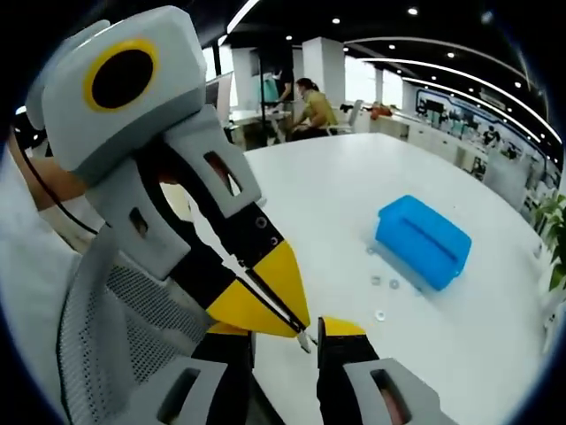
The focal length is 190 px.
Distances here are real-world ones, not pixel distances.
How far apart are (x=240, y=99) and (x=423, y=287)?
491.9cm

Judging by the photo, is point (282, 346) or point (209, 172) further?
point (282, 346)

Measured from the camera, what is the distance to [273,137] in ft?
7.805

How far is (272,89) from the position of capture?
142.8 centimetres

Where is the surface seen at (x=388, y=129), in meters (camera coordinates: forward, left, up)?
(2.658, -1.848, 1.722)

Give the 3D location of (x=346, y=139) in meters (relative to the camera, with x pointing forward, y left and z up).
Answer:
(0.820, -0.300, 0.427)

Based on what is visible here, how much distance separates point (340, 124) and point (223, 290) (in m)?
2.388

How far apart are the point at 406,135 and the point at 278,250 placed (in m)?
4.407

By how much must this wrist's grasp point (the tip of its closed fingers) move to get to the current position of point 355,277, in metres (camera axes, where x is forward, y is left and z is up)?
(0.120, -0.095, -0.011)

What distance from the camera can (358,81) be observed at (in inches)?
155.71

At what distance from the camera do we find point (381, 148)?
2.376 feet

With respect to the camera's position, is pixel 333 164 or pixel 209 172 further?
pixel 333 164

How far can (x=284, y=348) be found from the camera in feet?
0.583

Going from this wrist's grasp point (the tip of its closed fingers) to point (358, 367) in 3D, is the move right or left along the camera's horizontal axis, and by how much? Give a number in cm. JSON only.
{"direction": "right", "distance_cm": 2.4}

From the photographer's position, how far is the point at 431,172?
539mm

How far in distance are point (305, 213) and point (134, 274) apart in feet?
1.007

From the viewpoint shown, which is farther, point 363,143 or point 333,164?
point 363,143

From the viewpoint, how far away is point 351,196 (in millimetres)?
408

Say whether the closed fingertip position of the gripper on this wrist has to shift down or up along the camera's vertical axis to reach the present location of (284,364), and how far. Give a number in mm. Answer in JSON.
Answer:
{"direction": "down", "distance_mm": 88}

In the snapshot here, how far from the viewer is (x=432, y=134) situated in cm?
169.3

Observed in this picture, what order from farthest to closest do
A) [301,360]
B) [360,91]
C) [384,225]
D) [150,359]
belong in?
[360,91], [384,225], [301,360], [150,359]

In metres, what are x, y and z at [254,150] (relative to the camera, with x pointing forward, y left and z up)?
(0.710, 0.126, 0.304)

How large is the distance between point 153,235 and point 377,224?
35.2 centimetres

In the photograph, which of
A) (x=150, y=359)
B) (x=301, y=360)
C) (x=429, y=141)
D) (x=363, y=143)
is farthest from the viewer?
(x=429, y=141)

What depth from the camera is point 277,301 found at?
8.2 cm

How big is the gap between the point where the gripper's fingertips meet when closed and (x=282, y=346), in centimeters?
9.1

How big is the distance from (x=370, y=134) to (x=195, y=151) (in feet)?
3.839
